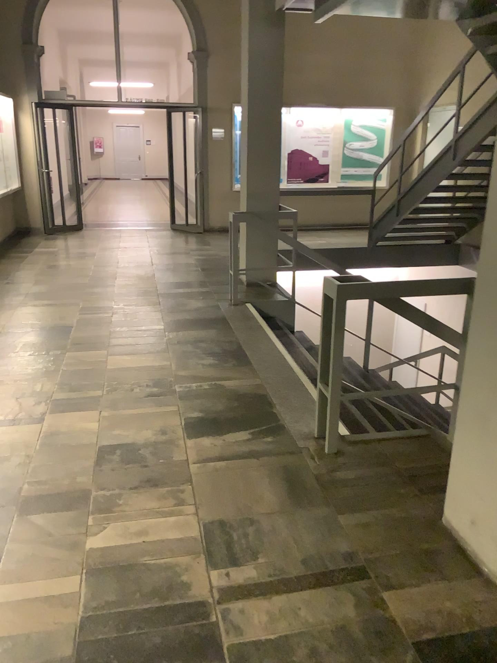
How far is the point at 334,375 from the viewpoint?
2721 mm

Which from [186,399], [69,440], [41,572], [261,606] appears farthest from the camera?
[186,399]

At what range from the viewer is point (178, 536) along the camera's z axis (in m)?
2.19

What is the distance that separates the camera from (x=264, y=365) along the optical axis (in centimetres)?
394

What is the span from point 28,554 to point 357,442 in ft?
5.39

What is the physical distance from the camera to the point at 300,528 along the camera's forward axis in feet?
7.41

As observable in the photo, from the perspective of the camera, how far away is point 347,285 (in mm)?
2674

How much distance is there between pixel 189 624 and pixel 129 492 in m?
0.79

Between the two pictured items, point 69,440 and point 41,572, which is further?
point 69,440

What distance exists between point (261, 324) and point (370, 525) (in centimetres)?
278

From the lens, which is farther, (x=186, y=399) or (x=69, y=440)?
(x=186, y=399)

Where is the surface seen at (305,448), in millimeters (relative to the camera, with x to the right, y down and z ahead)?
(304, 648, 2881)

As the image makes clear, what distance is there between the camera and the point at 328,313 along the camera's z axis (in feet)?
8.78

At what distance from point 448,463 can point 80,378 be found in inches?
93.4

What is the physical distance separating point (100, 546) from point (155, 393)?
140cm

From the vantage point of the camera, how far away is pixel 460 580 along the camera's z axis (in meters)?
1.99

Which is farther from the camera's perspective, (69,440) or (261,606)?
(69,440)

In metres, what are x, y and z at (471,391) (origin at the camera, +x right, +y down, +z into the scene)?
(0.83, 0.25, 2.04)

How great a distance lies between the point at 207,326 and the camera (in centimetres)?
475

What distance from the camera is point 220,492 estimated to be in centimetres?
250

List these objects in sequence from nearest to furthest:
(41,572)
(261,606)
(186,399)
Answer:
(261,606)
(41,572)
(186,399)

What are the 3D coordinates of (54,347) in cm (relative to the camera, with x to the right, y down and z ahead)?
(-148, 17, 421)

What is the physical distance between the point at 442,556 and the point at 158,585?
42.4 inches
